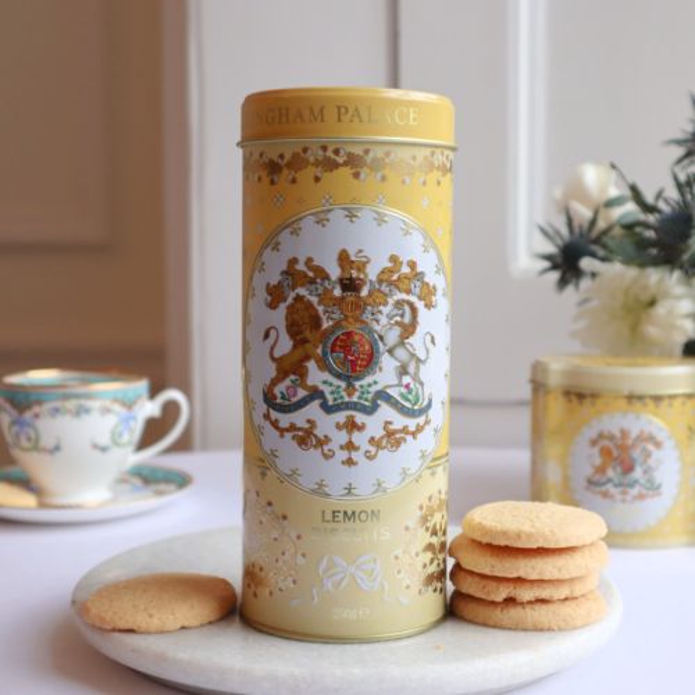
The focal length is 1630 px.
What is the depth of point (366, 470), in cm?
58.1
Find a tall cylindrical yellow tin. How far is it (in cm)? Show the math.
Location: (346, 360)
Opposite edges: (342, 640), (346, 89)
Size in the image = sqrt((346 - 342)^2 + (640 - 89)^2) = 551 px
Real size ≈ 19.6 cm
Depth = focal length * real size / size in the image = 1630 * 19.6 / 551 = 58.0 cm
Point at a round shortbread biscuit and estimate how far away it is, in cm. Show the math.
Location: (159, 602)
Opposite edges: (79, 610), (235, 595)
Size in the image = sqrt((235 - 79)^2 + (610 - 595)^2) = 157 px
Real size ≈ 5.7 cm
Depth = focal length * real size / size in the image = 1630 * 5.7 / 157 = 59.2 cm
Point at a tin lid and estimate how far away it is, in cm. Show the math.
Location: (348, 116)
Opposite edges: (242, 113), (451, 118)
Size in the image = sqrt((451 - 242)^2 + (118 - 113)^2) = 209 px
Real size ≈ 7.2 cm
Depth = focal length * real size / size in the image = 1630 * 7.2 / 209 = 56.2 cm
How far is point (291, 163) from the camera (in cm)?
57.4
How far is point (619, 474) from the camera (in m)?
0.78
